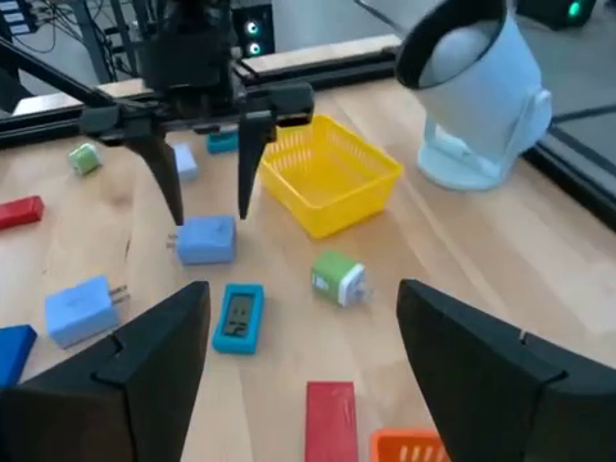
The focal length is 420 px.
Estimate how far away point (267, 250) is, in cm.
43.1
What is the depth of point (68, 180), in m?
0.567
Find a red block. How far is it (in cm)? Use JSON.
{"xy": [331, 403], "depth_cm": 29.3}
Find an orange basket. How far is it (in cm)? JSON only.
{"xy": [408, 444], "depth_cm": 25.1}
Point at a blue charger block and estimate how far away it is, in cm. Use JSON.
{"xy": [81, 313], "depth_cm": 35.9}
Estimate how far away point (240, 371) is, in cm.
33.5
